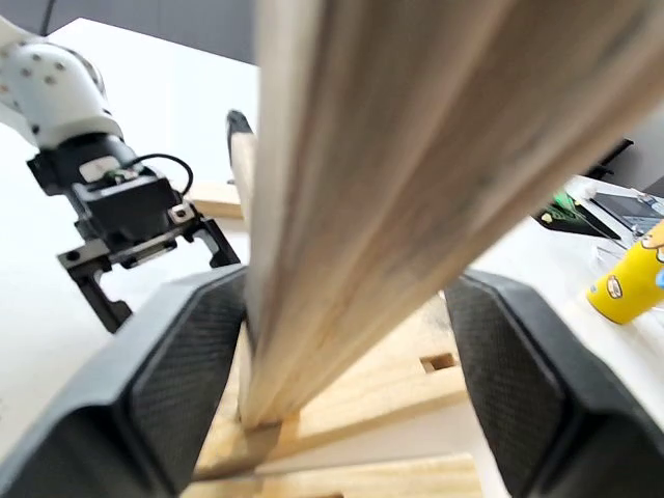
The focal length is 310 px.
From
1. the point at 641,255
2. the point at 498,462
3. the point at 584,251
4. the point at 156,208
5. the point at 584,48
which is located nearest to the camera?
the point at 584,48

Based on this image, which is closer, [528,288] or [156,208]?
[528,288]

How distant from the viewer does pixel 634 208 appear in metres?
0.832

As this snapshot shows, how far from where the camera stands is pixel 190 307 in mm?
64

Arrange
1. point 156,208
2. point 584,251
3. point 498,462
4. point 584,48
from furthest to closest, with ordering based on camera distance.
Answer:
point 584,251 > point 156,208 > point 498,462 > point 584,48

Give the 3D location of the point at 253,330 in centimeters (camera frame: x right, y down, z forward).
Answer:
(-2.3, 1.8, 8.8)

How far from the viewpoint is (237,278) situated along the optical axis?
8.1cm

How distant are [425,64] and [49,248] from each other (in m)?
0.289

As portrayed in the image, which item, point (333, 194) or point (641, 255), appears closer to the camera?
point (333, 194)

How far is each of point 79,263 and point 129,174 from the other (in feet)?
0.188

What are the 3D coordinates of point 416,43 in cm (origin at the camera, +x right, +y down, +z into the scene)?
(1.1, -2.9, 4.1)

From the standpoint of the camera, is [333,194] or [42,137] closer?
[333,194]

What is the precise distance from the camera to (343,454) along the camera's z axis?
192mm

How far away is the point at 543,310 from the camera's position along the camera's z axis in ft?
0.208

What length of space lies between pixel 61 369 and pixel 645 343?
591 mm

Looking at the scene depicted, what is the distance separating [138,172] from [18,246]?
0.124 m

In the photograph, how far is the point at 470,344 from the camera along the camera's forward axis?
7.7cm

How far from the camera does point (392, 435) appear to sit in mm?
209

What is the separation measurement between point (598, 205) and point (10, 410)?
1.020 meters

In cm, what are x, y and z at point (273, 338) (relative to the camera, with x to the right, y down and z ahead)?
(-1.7, 2.0, 8.6)

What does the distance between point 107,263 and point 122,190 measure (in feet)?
0.153

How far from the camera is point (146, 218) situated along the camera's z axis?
18.1cm

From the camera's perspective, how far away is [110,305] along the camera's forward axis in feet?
0.622
